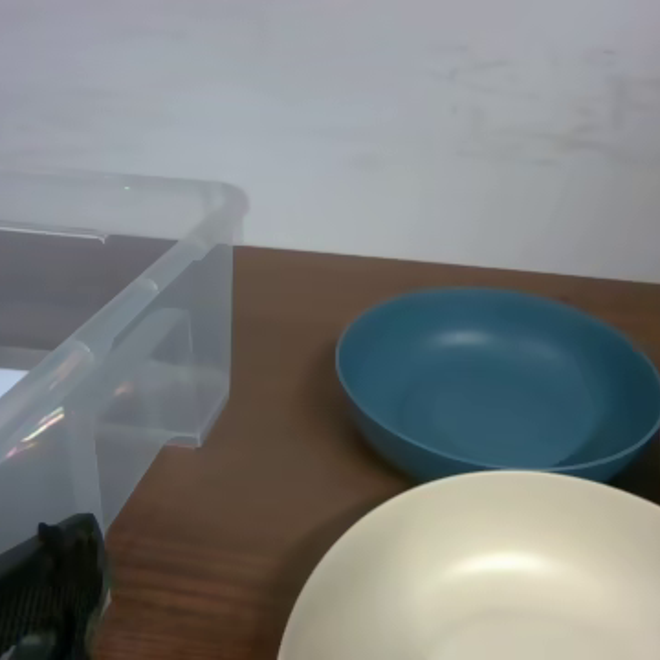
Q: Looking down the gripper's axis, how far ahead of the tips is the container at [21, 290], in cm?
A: 29.5 cm
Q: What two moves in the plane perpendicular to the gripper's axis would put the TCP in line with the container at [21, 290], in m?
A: Left 0.250 m; down 0.070 m
